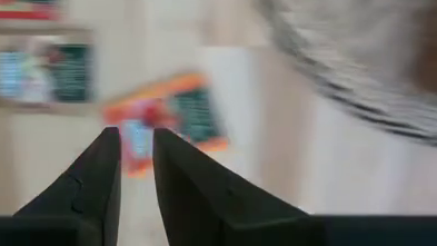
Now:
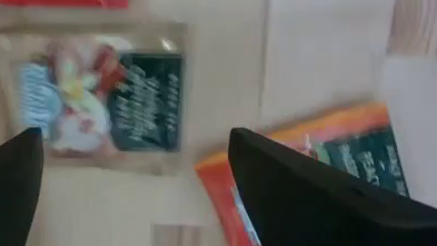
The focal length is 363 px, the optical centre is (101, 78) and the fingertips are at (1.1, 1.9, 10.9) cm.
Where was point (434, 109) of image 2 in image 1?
[227, 76]
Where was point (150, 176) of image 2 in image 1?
[75, 117]
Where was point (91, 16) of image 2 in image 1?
[40, 24]
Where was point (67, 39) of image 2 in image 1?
[26, 37]
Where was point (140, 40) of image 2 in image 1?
[68, 38]
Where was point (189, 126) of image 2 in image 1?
[96, 87]
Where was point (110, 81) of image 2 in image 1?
[52, 61]
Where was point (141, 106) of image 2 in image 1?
[69, 75]
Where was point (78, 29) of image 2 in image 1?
[32, 32]
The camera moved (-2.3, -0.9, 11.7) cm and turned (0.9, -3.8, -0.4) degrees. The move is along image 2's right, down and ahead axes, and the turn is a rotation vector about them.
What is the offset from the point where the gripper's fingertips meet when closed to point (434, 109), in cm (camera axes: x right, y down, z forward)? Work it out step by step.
In image 1: (227, 76)
Lens distortion: small
With the camera's turn undone = (227, 76) rotated by (-0.9, 3.8, 0.4) degrees = (255, 83)
Disparity in x = 255 - 434 = -179 px
Pixels from centre = 255 - 101 = 154 px
Depth = (focal length × move right - pixels from centre × move ahead) / disparity = (363 × (-2.3) - 154 × 11.7) / (-179) = (-834.9 - 1801.8) / (-179) = -2636.7 / (-179) = 14.7 cm
Right of the camera ≈ 13.7 cm
Down from the camera ≈ 1.3 cm
From the fingertips = (right, down, depth) - fingertips = (13.7, 1.3, 14.7) - (1.1, 1.9, 10.9) = (12.6, -0.6, 3.8) cm
Between the fingers? no
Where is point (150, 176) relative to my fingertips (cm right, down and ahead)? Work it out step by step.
In image 1: (75, 117)
Lens distortion: small
With the camera's turn undone = (75, 117) rotated by (-0.9, 3.8, 0.4) degrees = (99, 123)
Disparity in y = 123 - 176 = -53 px
Pixels from centre = 123 - 78 = 45 px
Depth = (focal length × move down - pixels from centre × move ahead) / disparity = (363 × (-0.9) - 45 × 11.7) / (-53) = (-326.7 - 526.5) / (-53) = -853.2 / (-53) = 16.1 cm
Right of the camera = (x - centre x) × depth / focal length = (150 - 101) × 16.1 / 363 = 2.2 cm
Down from the camera = (y - centre y) × depth / focal length = (176 - 78) × 16.1 / 363 = 4.3 cm
From the fingertips = (right, down, depth) - fingertips = (2.2, 4.3, 16.1) - (1.1, 1.9, 10.9) = (1.1, 2.4, 5.2) cm
Between the fingers? no
